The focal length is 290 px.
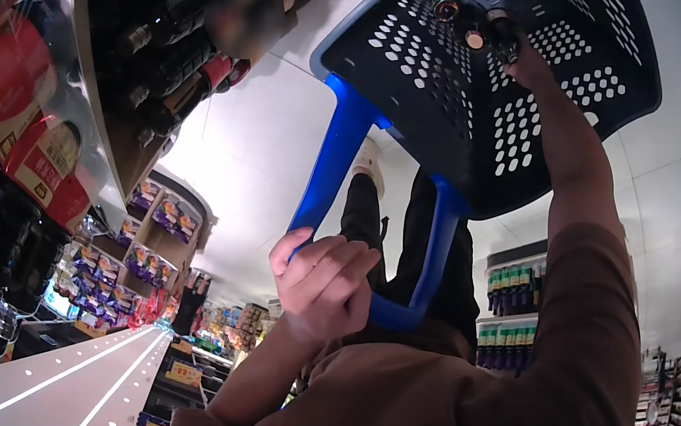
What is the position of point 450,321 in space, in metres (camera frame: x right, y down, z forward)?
(0.196, 0.185, 0.462)

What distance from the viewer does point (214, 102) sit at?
4.530 feet

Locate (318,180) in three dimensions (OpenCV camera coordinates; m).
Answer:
(-0.021, -0.032, 0.291)

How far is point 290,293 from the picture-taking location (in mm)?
254

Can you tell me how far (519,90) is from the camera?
0.51 m

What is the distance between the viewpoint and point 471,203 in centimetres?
47.4

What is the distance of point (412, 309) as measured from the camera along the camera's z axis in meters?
0.36

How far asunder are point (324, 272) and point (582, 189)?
270mm

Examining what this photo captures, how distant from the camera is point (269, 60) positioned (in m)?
1.06

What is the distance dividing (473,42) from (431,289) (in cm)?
47.9

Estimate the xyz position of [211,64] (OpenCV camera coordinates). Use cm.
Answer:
(-23.1, -28.2, 45.3)

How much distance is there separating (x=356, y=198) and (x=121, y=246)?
2.39 m

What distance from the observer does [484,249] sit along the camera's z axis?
187.7cm

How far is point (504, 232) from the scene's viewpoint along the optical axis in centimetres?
156.2

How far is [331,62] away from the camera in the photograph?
0.32 m

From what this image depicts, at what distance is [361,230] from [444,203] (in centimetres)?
44.7
